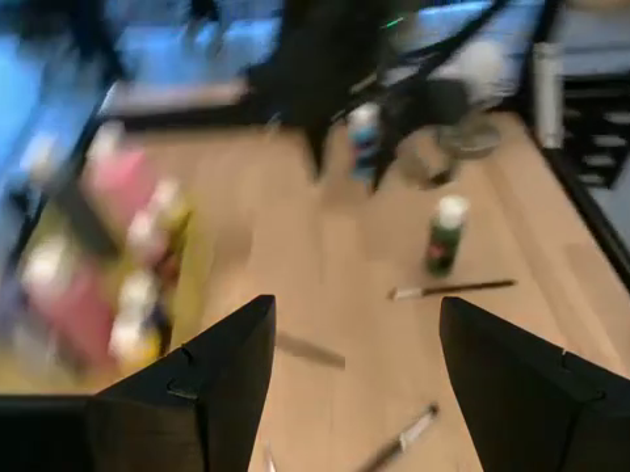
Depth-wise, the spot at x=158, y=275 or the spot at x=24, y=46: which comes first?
Of the two, the spot at x=158, y=275 and the spot at x=24, y=46, the one nearest the camera is the spot at x=158, y=275.

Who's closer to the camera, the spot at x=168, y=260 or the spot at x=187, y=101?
In the comparison between the spot at x=168, y=260 and the spot at x=187, y=101, the closer to the camera is the spot at x=168, y=260.

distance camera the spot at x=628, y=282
The spot at x=628, y=282 sits 47.0 centimetres from the camera.

